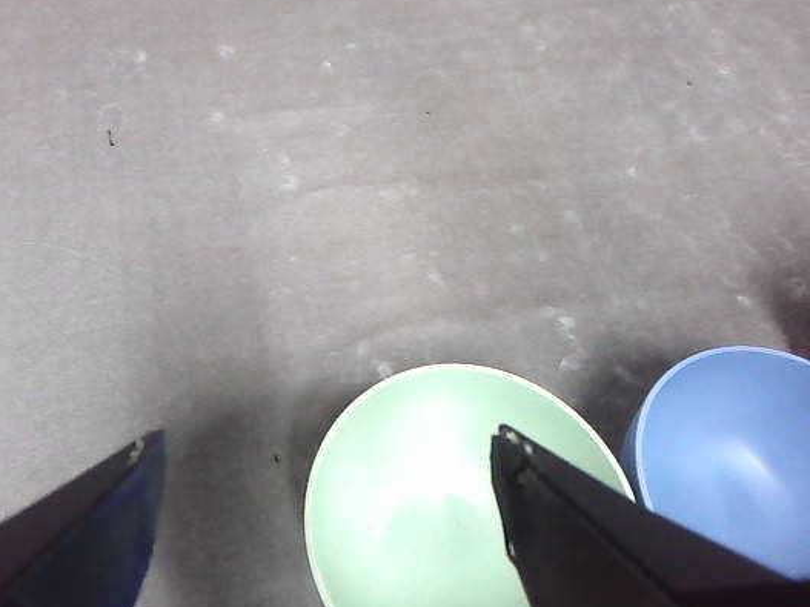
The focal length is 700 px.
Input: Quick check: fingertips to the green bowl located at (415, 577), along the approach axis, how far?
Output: Around 16.9 cm forward.
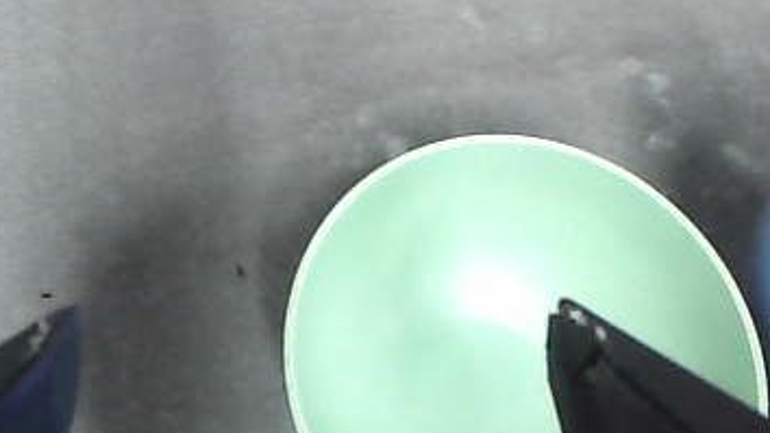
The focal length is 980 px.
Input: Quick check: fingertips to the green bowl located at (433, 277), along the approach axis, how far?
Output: Around 21.8 cm forward.
